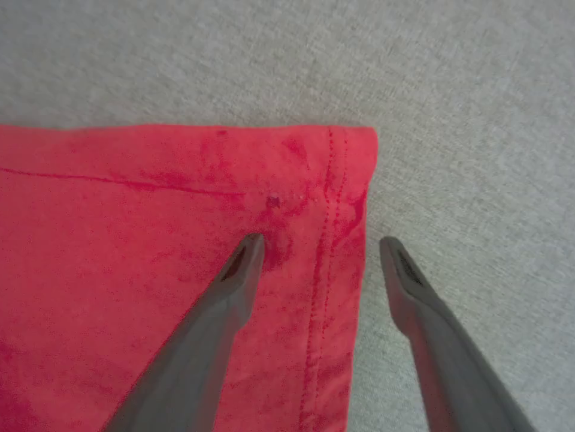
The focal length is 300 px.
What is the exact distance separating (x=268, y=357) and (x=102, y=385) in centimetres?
6.1

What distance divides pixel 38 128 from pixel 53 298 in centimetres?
6.0

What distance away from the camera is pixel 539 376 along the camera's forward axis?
118mm

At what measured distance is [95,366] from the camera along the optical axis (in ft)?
0.36

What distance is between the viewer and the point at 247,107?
4.17 inches

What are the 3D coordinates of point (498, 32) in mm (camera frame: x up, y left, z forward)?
(72, -83, 106)

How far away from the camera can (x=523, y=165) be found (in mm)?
110

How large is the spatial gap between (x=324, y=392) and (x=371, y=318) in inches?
1.30

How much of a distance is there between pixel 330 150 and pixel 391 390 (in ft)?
0.33

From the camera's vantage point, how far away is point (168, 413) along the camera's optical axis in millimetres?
52

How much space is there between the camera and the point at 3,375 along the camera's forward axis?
109 millimetres

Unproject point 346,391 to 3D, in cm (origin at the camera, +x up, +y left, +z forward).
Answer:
(-6.7, -2.3, 11.1)

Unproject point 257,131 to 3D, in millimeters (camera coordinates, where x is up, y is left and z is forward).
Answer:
(29, 10, 102)

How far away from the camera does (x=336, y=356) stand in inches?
4.33

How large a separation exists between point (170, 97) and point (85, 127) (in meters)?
0.03

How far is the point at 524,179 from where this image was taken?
0.11 meters

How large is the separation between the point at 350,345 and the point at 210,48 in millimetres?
119

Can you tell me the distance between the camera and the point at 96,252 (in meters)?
0.11
